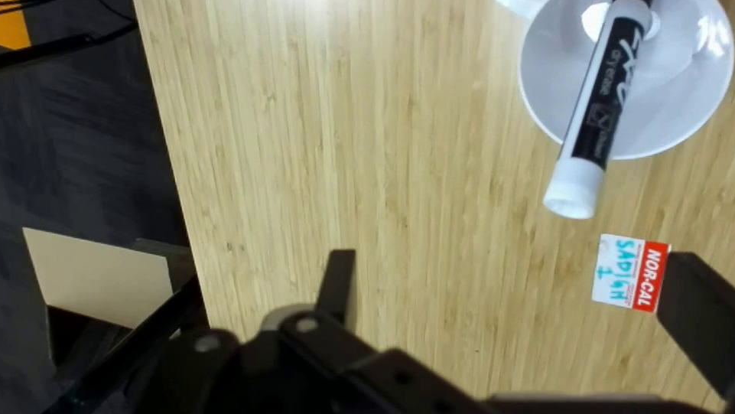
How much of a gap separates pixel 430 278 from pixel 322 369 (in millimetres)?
296

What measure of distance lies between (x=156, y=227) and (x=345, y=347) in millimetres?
1706

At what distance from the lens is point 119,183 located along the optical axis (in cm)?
166.2

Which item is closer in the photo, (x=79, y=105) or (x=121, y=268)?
(x=121, y=268)

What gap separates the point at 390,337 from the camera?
1.450 feet

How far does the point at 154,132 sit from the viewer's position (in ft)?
4.922

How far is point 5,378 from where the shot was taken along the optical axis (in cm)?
269.6

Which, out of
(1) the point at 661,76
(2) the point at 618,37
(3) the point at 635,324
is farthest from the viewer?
(3) the point at 635,324

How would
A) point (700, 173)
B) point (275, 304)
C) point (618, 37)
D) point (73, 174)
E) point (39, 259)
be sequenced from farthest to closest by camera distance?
1. point (73, 174)
2. point (39, 259)
3. point (275, 304)
4. point (700, 173)
5. point (618, 37)

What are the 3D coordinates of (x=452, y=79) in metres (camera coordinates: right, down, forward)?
(0.048, -0.071, 0.312)

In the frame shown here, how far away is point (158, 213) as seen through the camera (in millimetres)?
1664

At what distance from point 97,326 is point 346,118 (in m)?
1.307

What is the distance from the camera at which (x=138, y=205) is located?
168.4cm

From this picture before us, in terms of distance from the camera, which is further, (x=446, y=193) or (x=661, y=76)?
(x=446, y=193)

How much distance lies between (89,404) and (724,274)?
1.007 meters

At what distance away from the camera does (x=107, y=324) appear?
142.9 centimetres

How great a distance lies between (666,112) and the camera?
0.212 meters

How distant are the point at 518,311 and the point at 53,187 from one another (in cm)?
177.7

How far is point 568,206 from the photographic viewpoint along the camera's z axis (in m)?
0.202

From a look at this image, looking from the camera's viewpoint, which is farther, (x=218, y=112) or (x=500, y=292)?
(x=218, y=112)

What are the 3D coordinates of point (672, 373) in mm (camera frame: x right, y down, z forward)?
(196, 107, 348)

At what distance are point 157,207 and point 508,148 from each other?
149.5cm

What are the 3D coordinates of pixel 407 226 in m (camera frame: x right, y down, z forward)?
(0.027, 0.013, 0.378)
